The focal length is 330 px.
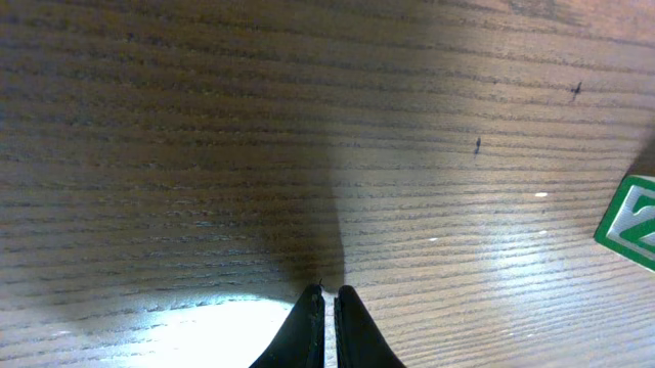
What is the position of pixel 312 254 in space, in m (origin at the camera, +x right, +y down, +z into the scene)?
(-0.005, 0.019, 0.093)

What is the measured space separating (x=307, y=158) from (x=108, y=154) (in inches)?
1.64

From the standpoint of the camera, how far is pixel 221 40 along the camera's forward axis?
0.215 feet

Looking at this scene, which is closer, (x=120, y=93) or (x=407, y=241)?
(x=120, y=93)

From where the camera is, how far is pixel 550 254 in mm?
132

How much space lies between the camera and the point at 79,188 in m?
0.07

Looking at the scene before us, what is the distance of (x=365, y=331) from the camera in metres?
0.07

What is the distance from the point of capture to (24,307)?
0.237 ft

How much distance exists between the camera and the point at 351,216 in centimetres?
9.2

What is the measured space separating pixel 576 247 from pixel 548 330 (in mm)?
47

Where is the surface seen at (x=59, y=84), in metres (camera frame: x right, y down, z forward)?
(-0.049, -0.018, 0.060)

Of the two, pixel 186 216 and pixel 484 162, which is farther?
pixel 484 162

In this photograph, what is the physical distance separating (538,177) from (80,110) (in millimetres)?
129

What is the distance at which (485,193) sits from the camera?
106mm

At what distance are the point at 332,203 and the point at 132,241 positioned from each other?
4.8 centimetres

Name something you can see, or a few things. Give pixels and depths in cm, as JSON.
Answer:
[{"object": "green-faced cube", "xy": [629, 219], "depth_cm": 12.6}]

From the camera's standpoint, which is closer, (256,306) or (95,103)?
(95,103)

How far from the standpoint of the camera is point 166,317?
8.5cm
